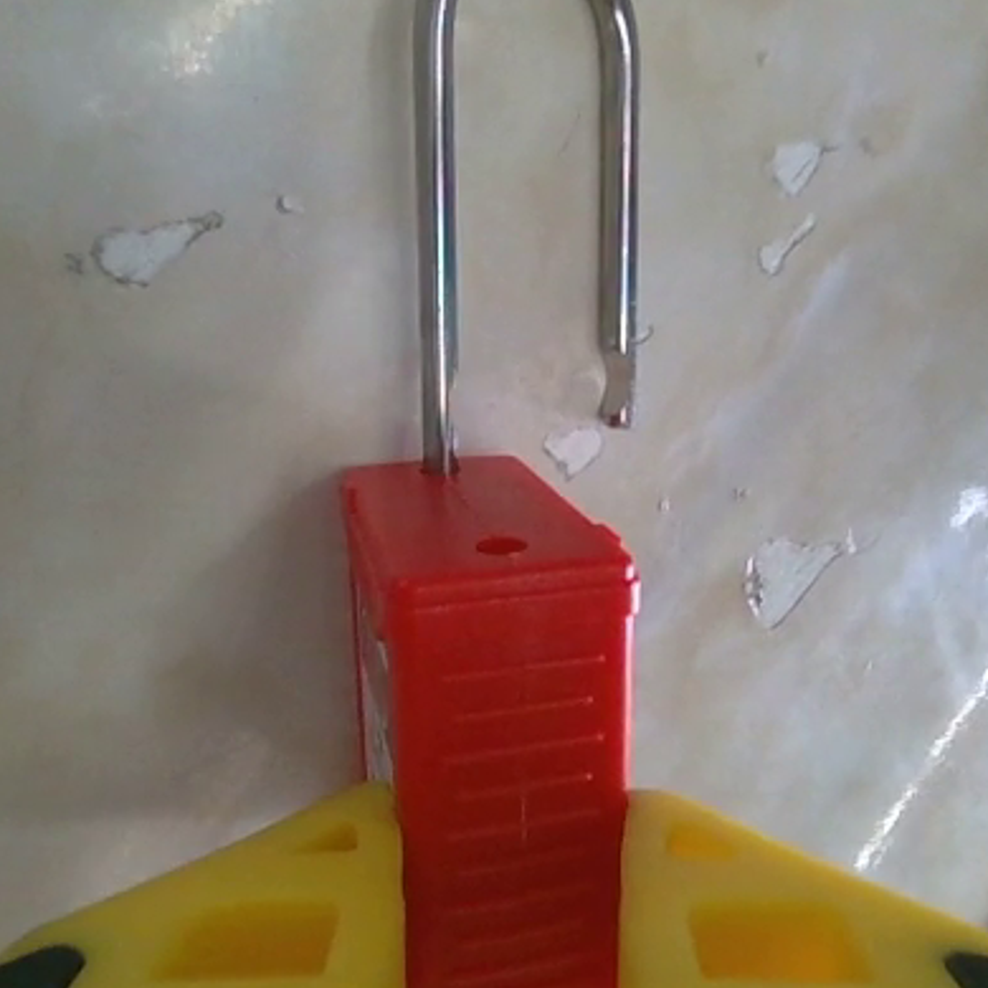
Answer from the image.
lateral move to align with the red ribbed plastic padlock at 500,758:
left by 0.1 cm
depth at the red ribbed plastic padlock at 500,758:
8.1 cm
